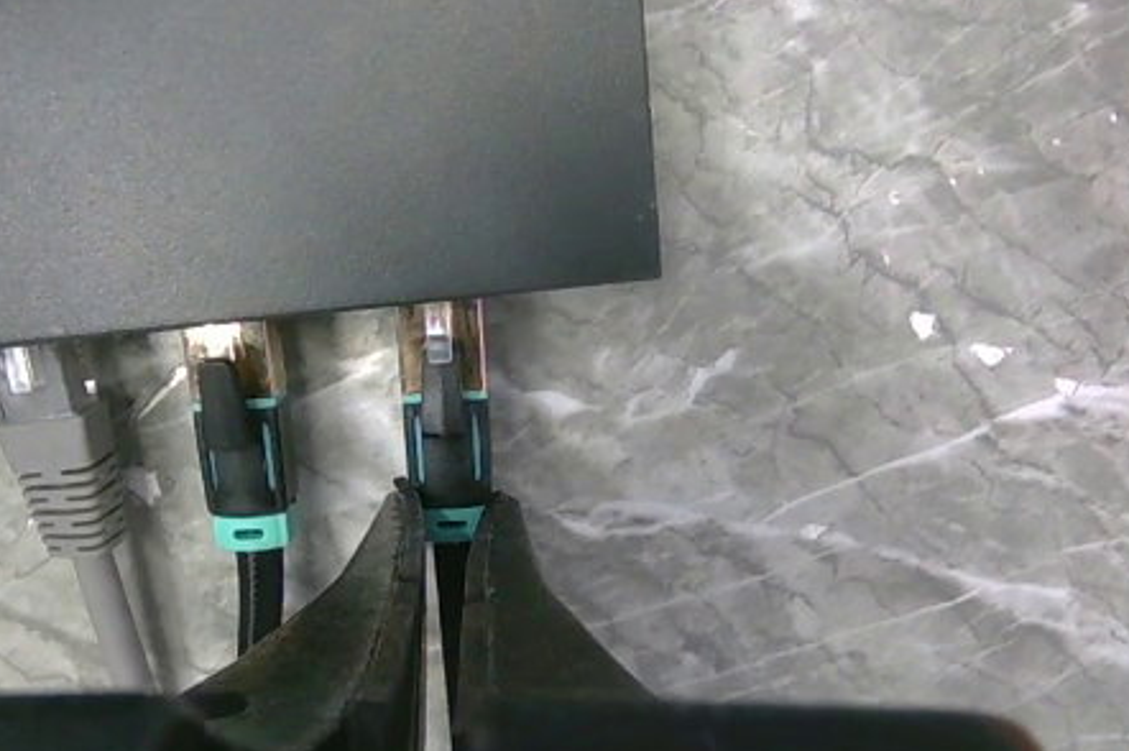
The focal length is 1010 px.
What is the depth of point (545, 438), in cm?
15.4
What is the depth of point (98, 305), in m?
0.120
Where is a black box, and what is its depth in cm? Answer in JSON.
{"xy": [24, 60], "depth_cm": 11.3}
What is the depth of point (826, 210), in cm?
14.4
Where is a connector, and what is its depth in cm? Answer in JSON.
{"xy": [438, 335], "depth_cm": 13.0}
